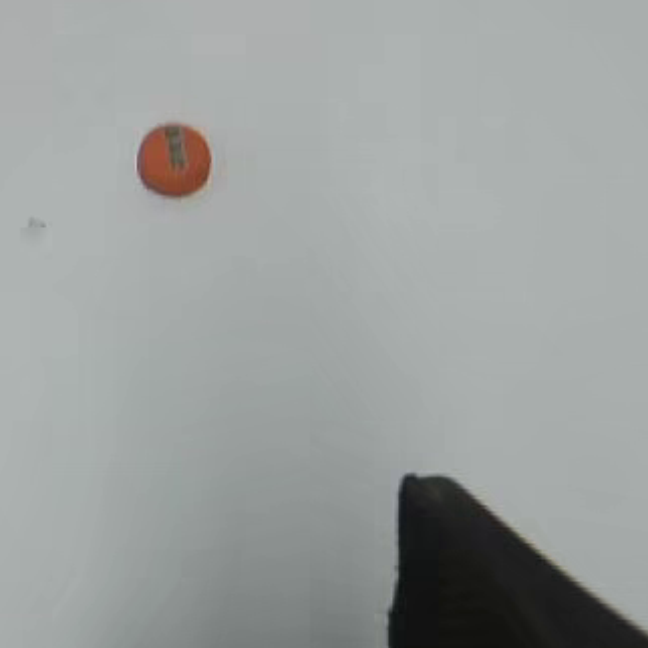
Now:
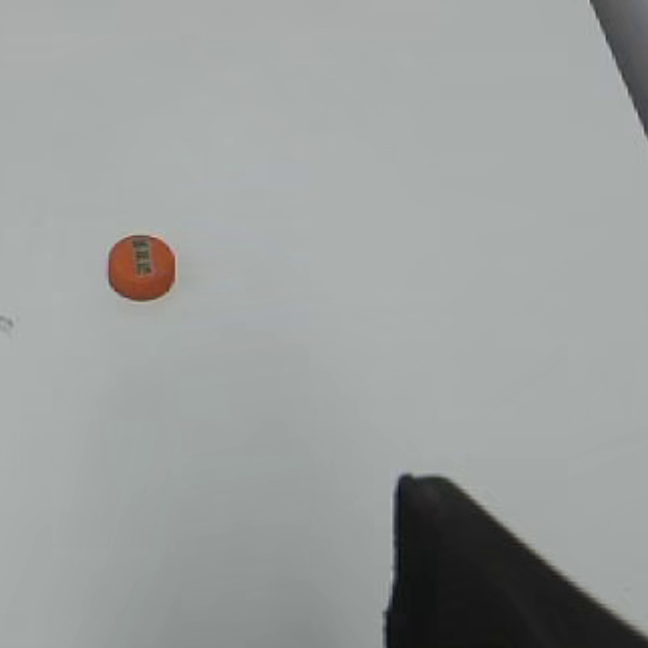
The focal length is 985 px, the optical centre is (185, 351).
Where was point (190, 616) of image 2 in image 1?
[226, 540]
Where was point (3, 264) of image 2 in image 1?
[26, 160]
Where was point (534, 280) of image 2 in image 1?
[605, 167]
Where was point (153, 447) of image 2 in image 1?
[188, 361]
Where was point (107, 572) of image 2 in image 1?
[141, 494]
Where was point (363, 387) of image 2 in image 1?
[412, 292]
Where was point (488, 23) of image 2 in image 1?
out of view
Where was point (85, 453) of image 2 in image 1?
[116, 368]
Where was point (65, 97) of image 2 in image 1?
out of view
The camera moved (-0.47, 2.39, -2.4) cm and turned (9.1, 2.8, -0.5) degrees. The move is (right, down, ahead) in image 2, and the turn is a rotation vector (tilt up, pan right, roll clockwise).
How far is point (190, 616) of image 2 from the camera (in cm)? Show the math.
Same point in image 1: (226, 540)
Lens distortion: small
Without the rotation = (226, 540) rotated by (-9.1, -2.8, 0.5) degrees = (176, 709)
Shift in y = 709 - 616 = 93 px
Pixels from centre = 709 - 351 = 358 px
Depth = (focal length · move down - pixels from centre · move ahead) / shift = (985 · 2.39 - 358 · (-2.4)) / 93 = (2354.15 - (-859.2)) / 93 = 3213.35 / 93 = 34.6 cm
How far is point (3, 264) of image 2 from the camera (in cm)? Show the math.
Same point in image 1: (26, 160)
Lens distortion: small
Without the rotation = (26, 160) rotated by (-9.1, -2.8, 0.5) degrees = (-20, 316)
Shift in y = 316 - 264 = 52 px
Pixels from centre = 316 - 351 = -35 px
Depth = (focal length · move down - pixels from centre · move ahead) / shift = (985 · 2.39 - (-35) · (-2.4)) / 52 = (2354.15 - 84) / 52 = 2270.15 / 52 = 43.7 cm
